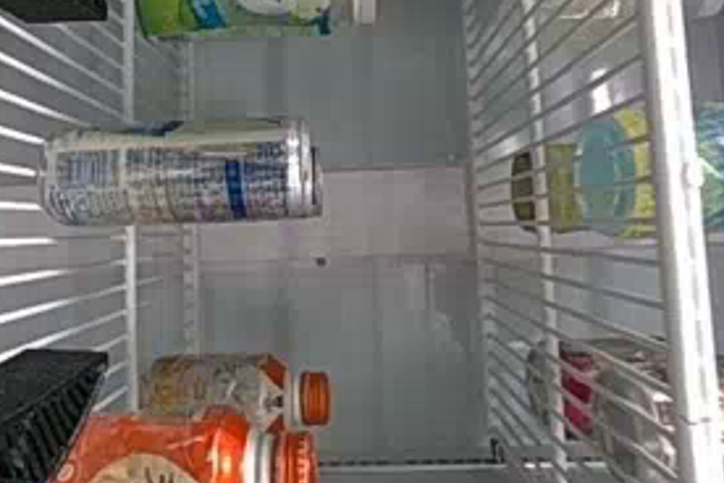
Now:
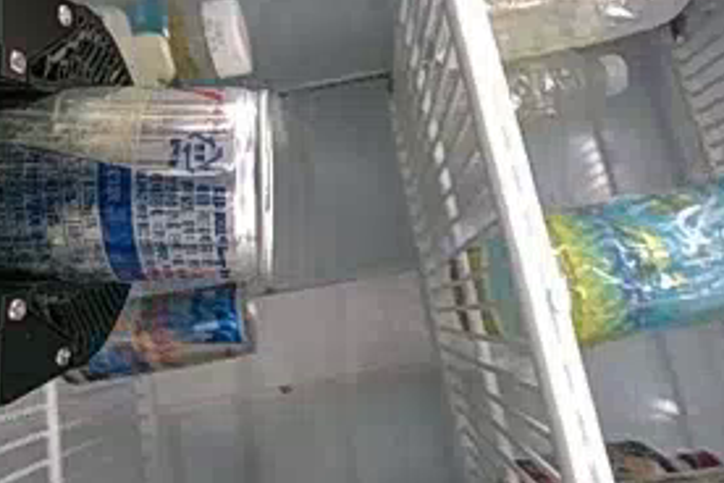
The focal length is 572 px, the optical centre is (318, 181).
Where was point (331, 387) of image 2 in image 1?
[367, 264]
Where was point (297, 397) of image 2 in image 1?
[332, 270]
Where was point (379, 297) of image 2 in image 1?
[424, 188]
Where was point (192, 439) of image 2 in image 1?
[230, 295]
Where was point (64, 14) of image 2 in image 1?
out of view
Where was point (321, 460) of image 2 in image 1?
[348, 328]
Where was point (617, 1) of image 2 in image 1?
out of view
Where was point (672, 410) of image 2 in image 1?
hidden
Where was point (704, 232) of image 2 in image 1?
out of view
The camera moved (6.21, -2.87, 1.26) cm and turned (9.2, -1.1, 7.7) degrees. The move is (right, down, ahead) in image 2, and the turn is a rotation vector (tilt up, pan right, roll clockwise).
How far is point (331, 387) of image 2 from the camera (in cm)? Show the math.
Same point in image 1: (367, 264)
Lens distortion: small
Corrected for the turn = (367, 264) rotated by (-9.2, 1.1, -7.7) degrees = (397, 352)
Disparity in x = 397 - 331 = 66 px
Pixels from centre = 397 - 318 = 79 px
Depth = (focal length × move right - pixels from centre × move ahead) / disparity = (572 × 6.21 - 79 × 1.26) / 66 = (3552.12 - 99.54) / 66 = 3452.58 / 66 = 52.3 cm
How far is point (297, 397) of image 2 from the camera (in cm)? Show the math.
Same point in image 1: (332, 270)
Lens distortion: small
Corrected for the turn = (332, 270) rotated by (-9.2, 1.1, -7.7) degrees = (362, 364)
Disparity in x = 362 - 297 = 65 px
Pixels from centre = 362 - 318 = 44 px
Depth = (focal length × move right - pixels from centre × move ahead) / disparity = (572 × 6.21 - 44 × 1.26) / 65 = (3552.12 - 55.44) / 65 = 3496.68 / 65 = 53.8 cm
